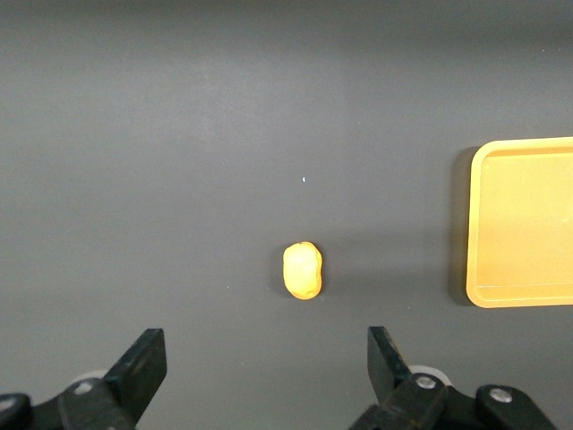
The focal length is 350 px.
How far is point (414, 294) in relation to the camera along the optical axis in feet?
1.923

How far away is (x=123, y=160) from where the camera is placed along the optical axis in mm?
554

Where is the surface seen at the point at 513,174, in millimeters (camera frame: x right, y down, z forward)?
(350, -70, 538)

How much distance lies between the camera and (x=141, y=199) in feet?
1.859

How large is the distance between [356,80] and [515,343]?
522mm

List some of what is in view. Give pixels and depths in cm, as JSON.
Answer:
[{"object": "potato", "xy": [303, 270], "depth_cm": 54.3}, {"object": "tray", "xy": [524, 224], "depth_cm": 55.2}]

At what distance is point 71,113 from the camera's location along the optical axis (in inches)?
21.32

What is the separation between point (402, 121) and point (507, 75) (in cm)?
16.6

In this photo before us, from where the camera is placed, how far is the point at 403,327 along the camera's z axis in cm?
59.9

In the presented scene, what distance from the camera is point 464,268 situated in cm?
57.4

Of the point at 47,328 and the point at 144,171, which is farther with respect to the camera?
the point at 47,328

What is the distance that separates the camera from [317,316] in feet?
1.969

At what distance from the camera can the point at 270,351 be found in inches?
24.22

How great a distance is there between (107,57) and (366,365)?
0.659 m

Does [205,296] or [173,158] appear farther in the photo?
[205,296]

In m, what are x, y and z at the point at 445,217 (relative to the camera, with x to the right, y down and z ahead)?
(0.252, -0.003, 0.558)

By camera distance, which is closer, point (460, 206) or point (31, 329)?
point (460, 206)

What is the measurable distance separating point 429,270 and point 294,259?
0.230 metres
